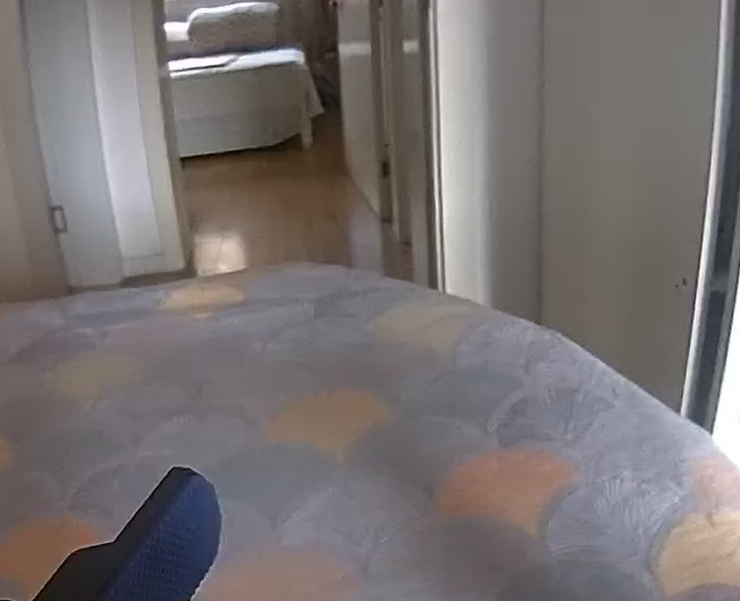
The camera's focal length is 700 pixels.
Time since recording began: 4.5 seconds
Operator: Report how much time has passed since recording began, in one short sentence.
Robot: 4.5 seconds have passed since recording began.
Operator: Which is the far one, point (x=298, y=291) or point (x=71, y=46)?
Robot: point (x=71, y=46)
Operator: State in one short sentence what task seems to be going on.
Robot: The gripper is being held over a patterned cover with nothing visibly grasped, so no specific task is clear.
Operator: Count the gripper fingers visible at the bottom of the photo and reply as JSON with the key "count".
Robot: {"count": 1}
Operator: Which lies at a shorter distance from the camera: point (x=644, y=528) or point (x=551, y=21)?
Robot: point (x=644, y=528)
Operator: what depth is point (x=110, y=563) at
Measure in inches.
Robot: 3.4 inches
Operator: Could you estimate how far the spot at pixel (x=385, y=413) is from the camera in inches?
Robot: 12.4 inches
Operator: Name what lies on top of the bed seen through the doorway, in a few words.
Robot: White bedding
